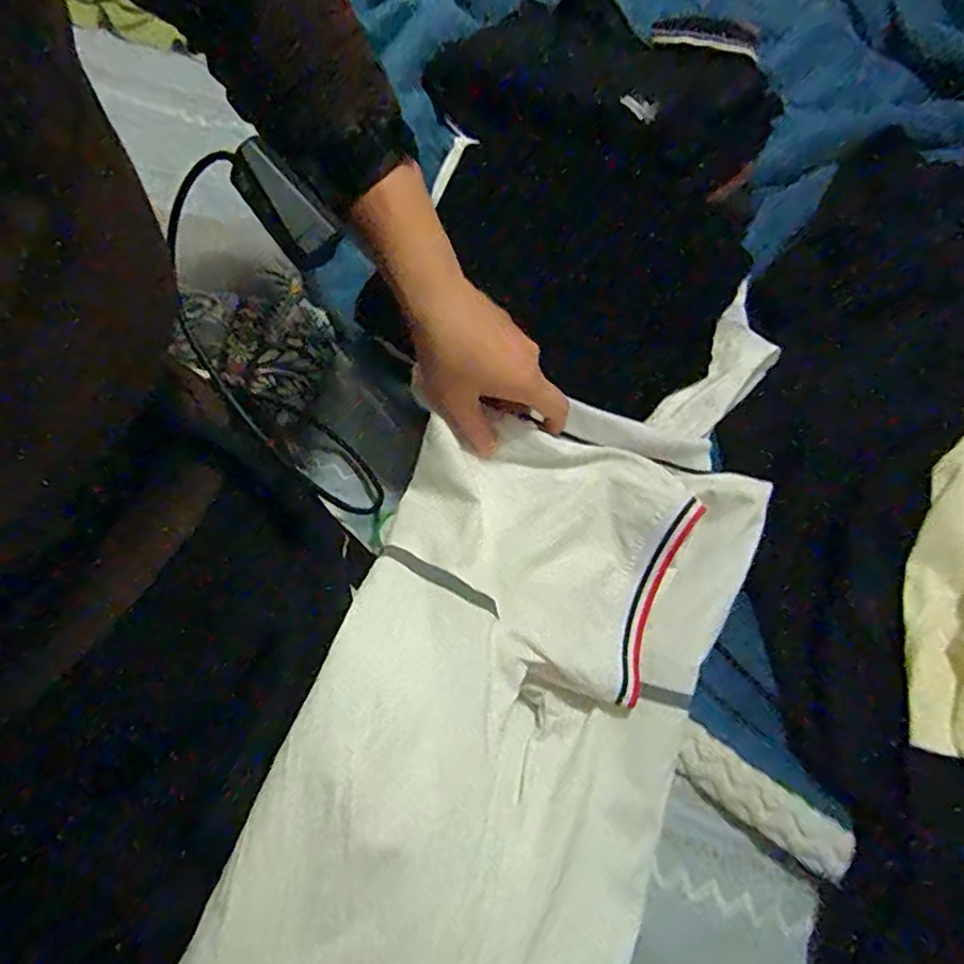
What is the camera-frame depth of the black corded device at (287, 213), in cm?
36.4
